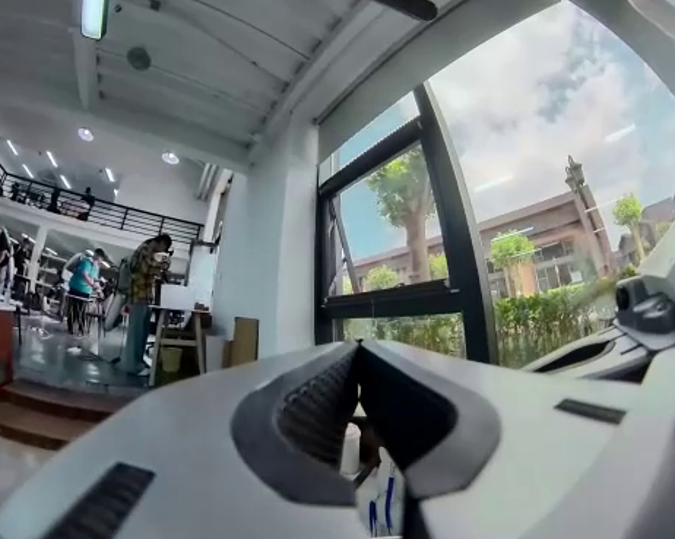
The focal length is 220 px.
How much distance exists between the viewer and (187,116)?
173.3cm

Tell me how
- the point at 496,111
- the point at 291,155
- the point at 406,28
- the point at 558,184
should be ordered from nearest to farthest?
the point at 558,184
the point at 496,111
the point at 406,28
the point at 291,155

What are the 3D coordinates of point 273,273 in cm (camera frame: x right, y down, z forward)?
(-38.1, 3.1, 131.7)

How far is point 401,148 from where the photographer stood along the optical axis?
39.73 inches

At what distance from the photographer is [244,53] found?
1166mm

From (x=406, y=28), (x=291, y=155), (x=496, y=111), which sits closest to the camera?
(x=496, y=111)

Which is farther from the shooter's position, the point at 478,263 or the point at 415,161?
the point at 415,161

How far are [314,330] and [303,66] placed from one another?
2000mm

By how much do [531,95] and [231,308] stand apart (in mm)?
2665

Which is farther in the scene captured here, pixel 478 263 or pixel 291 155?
pixel 291 155

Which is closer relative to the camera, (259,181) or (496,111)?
(496,111)

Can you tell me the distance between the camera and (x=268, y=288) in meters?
1.359

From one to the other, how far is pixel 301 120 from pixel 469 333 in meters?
1.849

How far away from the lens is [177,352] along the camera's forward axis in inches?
92.58

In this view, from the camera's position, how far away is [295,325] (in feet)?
4.171

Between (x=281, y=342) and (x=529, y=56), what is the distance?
6.294 ft

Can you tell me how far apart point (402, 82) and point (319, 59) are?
724 millimetres

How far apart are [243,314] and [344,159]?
4.744 feet

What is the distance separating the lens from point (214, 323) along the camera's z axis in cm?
283.7

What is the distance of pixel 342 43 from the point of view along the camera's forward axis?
1.015 m

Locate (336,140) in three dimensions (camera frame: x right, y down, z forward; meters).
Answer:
(-0.016, -0.890, 1.366)

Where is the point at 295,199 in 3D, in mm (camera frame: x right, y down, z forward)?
(-283, -461, 1407)

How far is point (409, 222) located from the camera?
100.9 cm
